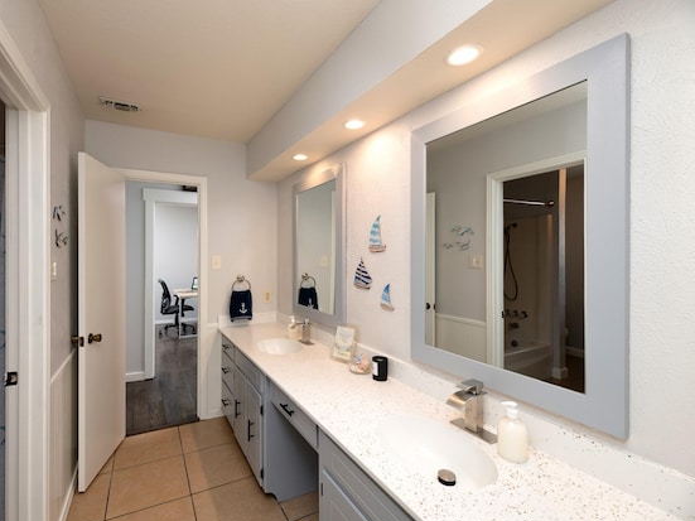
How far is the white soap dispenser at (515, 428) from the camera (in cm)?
102.1
